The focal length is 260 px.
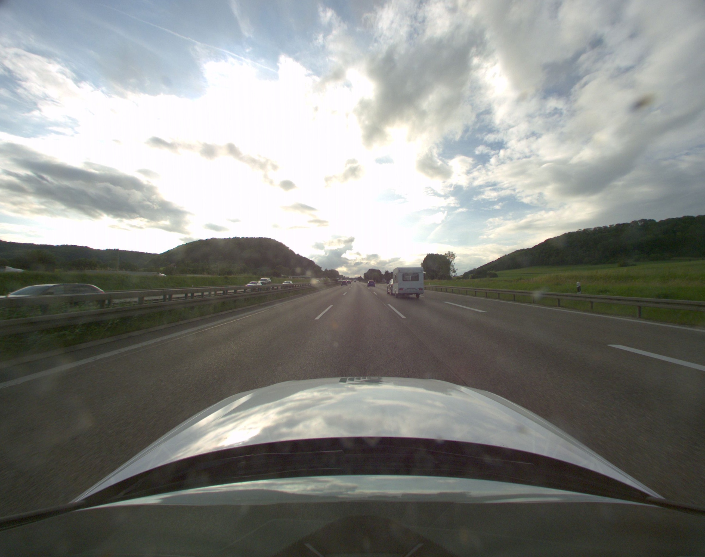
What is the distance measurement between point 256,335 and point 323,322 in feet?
8.83

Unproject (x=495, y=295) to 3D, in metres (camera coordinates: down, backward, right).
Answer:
(1.61, -23.33, 12.23)

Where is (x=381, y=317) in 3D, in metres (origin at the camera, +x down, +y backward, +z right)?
(1.63, -10.72, 0.99)

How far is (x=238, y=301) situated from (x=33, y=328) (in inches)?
388

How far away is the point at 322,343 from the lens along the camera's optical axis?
253 inches

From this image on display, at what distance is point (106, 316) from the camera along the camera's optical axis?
725 centimetres

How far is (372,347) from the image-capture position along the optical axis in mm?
5943

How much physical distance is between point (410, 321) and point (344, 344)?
385 cm

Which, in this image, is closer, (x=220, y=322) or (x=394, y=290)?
(x=220, y=322)

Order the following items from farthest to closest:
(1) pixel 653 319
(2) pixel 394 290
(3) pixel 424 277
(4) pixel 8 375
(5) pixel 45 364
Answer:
(2) pixel 394 290 > (3) pixel 424 277 > (1) pixel 653 319 > (5) pixel 45 364 > (4) pixel 8 375

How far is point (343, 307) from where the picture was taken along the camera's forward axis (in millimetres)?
15175

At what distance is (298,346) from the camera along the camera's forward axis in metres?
6.12

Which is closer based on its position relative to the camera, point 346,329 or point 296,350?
point 296,350

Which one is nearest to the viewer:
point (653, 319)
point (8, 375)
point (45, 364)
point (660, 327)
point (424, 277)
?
point (8, 375)

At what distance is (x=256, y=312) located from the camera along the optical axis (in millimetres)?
13008

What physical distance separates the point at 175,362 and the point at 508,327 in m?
8.74

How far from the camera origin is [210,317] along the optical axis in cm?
1143

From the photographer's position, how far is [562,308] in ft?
44.0

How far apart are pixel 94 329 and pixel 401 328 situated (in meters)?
8.51

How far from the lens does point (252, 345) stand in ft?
20.6

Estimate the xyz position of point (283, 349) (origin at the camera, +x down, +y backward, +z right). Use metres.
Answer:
(1.60, -5.91, -1.67)

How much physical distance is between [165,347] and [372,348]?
4.92 m

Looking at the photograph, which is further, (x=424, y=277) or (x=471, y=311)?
(x=424, y=277)
